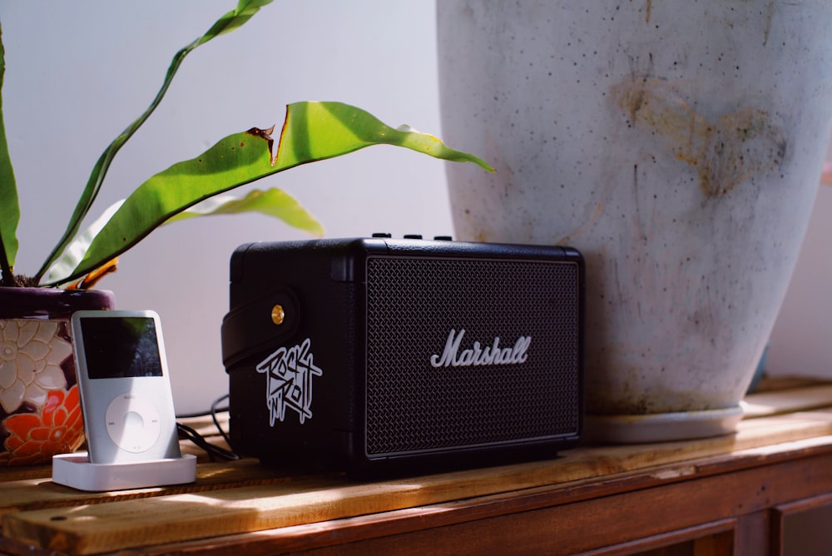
**The white saucer seen at column 662, row 425 or the green leaf seen at column 250, row 166: which one is nearer the camera? Use a full sentence.**
Of the white saucer seen at column 662, row 425 and the green leaf seen at column 250, row 166, the camera is closer to the green leaf.

**What depth does the camera see the speaker grille seen at column 472, row 389 at? Use a full sentence.**
Along the camera's viewing axis, the speaker grille seen at column 472, row 389 is 38.7 inches out.

**Under 80 inches from the camera, the marshall speaker seen at column 404, row 351? Answer yes or no.**
Yes

**Who is nearer to the camera, the spot at column 719, row 315 or the white ipod seen at column 125, row 385? Use a full sentence.**
Between the spot at column 719, row 315 and the white ipod seen at column 125, row 385, the one closer to the camera is the white ipod seen at column 125, row 385.

**Which is at a greater distance from the camera, the spot at column 799, row 172 or the spot at column 56, row 361? Use a full sentence.**
Comparing the spot at column 56, row 361 and the spot at column 799, row 172, the more distant object is the spot at column 799, row 172.

**What's the spatial distance between the green leaf seen at column 250, row 166 and the speaker grille seen at column 472, row 389? Use a full sentence.**
The segment joining the green leaf seen at column 250, row 166 and the speaker grille seen at column 472, row 389 has a length of 9.1 inches.

**What's the z-distance of the spot at column 18, row 440 from the camera? Use a full sentence.**
Seen from the camera, the spot at column 18, row 440 lies at a depth of 38.6 inches.

**The white saucer seen at column 662, row 425 and the marshall speaker seen at column 404, row 351: distance? Use a full sentence.**
The marshall speaker seen at column 404, row 351 lies at a distance from the white saucer seen at column 662, row 425 of about 11.8 inches.

